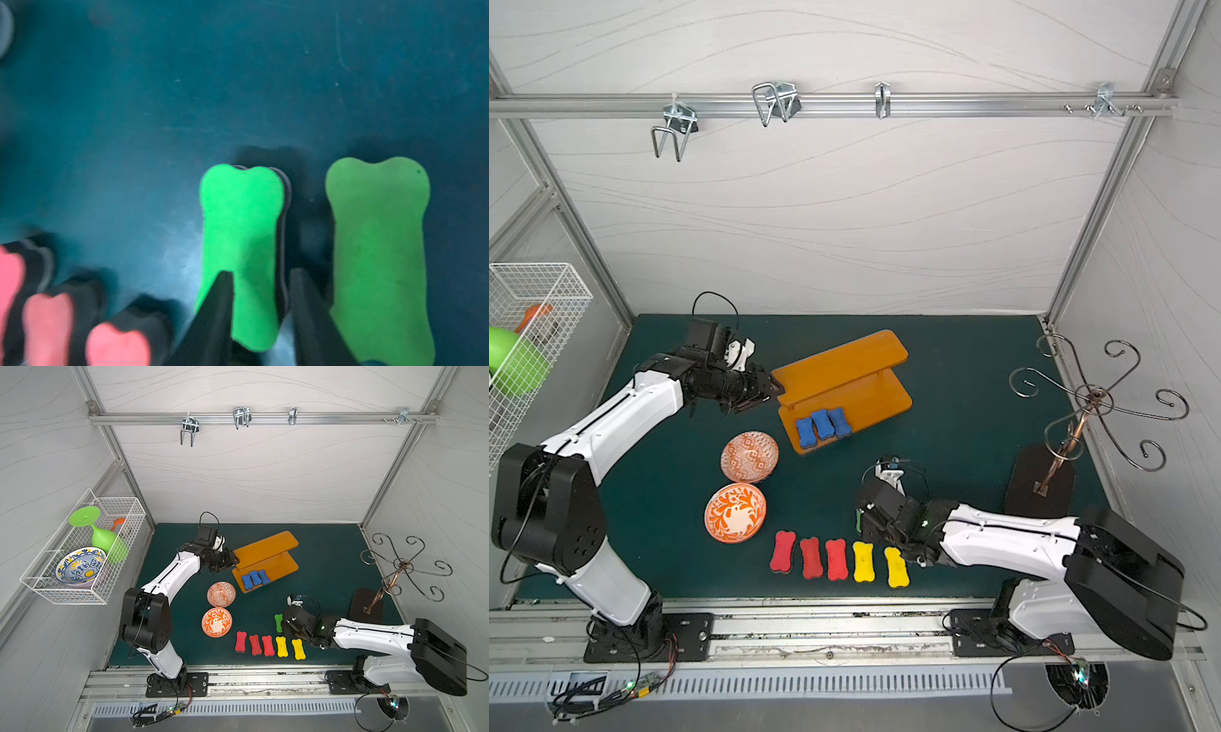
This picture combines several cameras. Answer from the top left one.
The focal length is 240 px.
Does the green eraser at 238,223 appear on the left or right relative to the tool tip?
Left
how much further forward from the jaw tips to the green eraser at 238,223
0.013 meters
